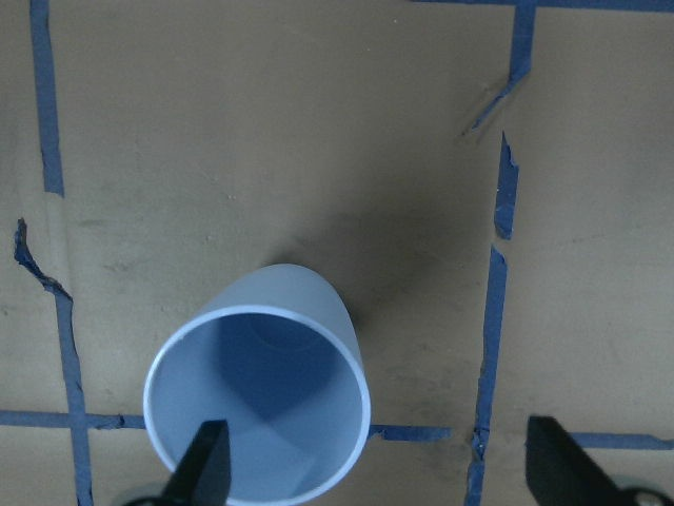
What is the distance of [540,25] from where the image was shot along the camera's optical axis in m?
0.234

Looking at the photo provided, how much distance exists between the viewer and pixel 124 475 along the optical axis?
294 mm

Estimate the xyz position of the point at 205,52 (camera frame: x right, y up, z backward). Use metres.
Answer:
(-0.067, 0.097, -0.238)

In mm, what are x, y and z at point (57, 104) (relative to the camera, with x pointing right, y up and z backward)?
(-144, 73, -245)

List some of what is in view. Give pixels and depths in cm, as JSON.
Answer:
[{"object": "cup", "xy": [259, 394], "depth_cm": 23.6}]

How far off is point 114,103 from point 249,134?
0.069 m

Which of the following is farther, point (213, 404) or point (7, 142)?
point (7, 142)

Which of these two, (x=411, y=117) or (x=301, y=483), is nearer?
(x=301, y=483)

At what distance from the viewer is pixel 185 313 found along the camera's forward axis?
0.270 meters

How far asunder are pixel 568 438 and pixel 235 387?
15.3 centimetres

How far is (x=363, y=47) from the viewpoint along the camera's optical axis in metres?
0.237

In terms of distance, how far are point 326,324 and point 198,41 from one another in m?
0.159

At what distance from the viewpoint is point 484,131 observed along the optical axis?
24.5 centimetres

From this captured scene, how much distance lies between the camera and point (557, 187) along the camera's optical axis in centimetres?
25.1

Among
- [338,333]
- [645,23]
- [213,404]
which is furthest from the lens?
[645,23]

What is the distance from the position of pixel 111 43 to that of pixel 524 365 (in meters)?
0.275

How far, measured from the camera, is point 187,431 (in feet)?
0.618

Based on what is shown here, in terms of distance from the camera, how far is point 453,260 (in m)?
0.261
